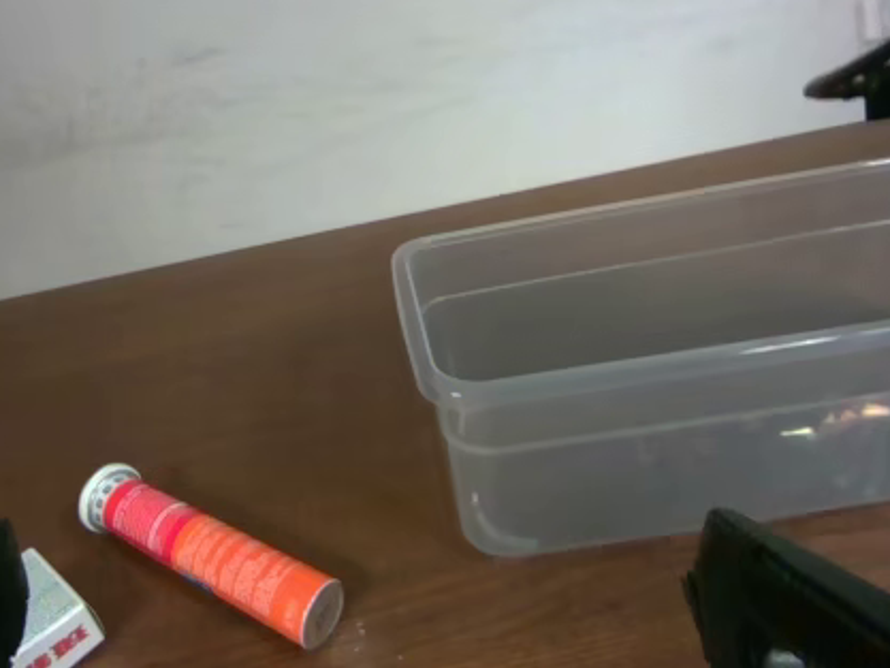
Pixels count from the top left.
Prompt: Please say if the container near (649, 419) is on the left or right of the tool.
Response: Right

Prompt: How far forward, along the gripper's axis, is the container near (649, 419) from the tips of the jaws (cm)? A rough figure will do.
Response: 13 centimeters

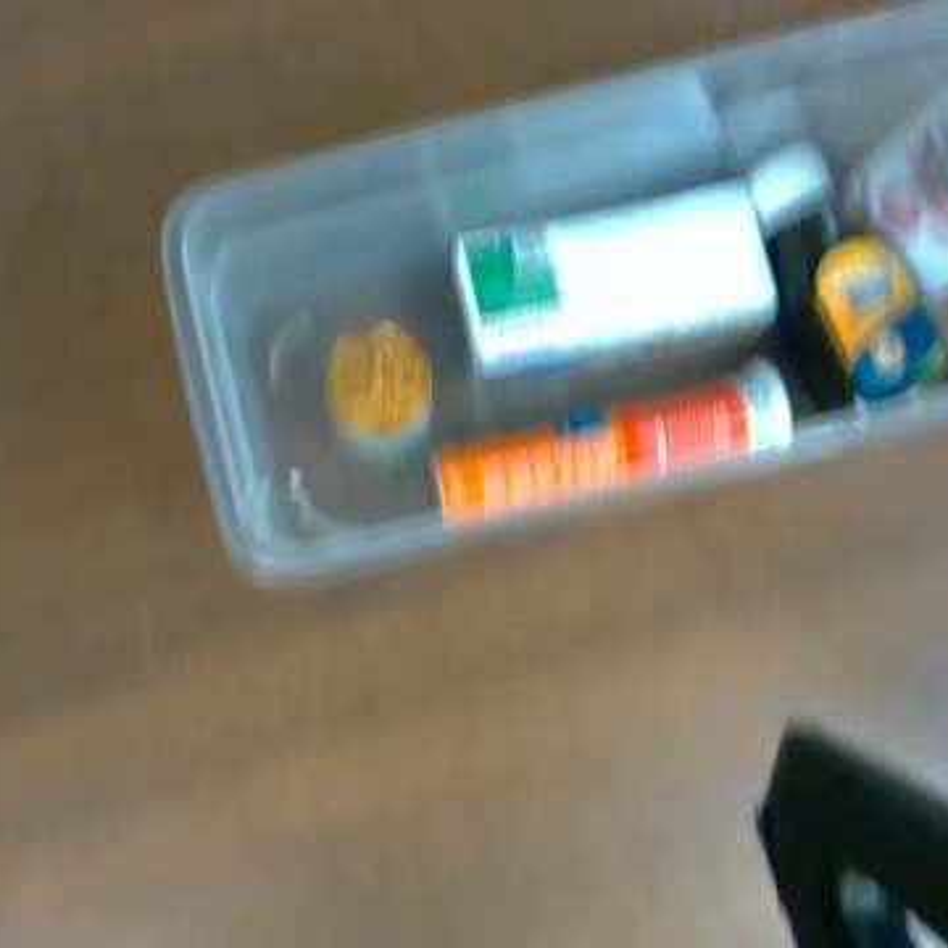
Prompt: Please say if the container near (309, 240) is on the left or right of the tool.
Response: Left

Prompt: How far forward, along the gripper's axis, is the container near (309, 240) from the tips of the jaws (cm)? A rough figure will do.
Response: 26 centimeters

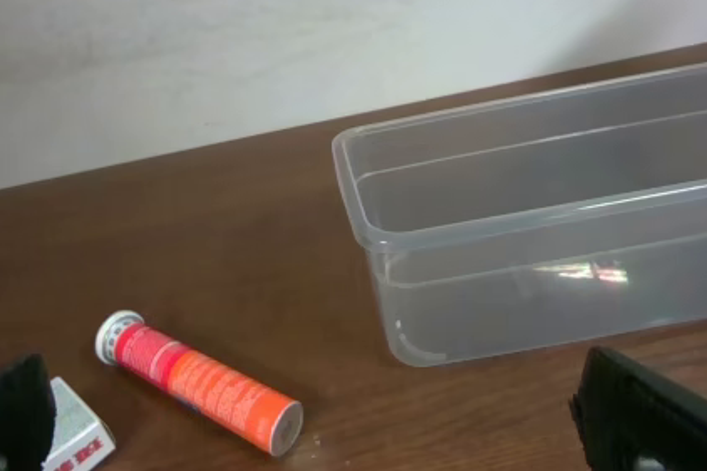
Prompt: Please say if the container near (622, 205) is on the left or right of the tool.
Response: Right

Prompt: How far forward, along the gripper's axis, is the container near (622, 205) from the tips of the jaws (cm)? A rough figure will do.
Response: 15 centimeters

